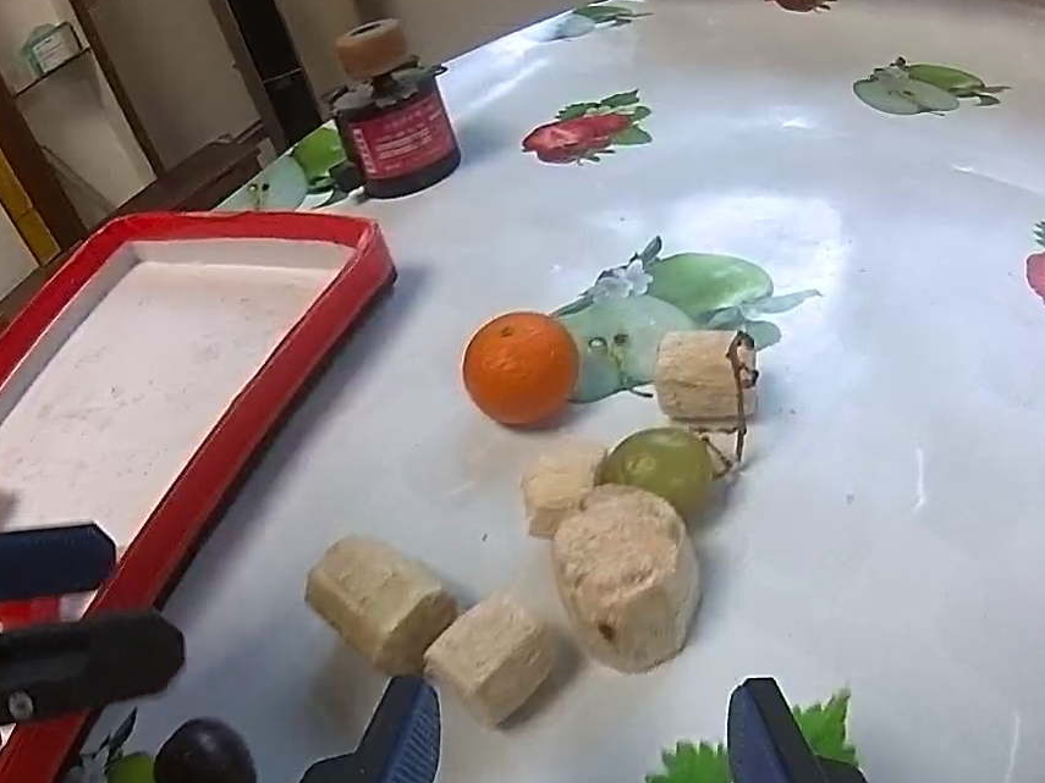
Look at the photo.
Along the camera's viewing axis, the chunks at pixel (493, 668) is 0.163 m out.
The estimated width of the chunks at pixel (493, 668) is 0.025 m.
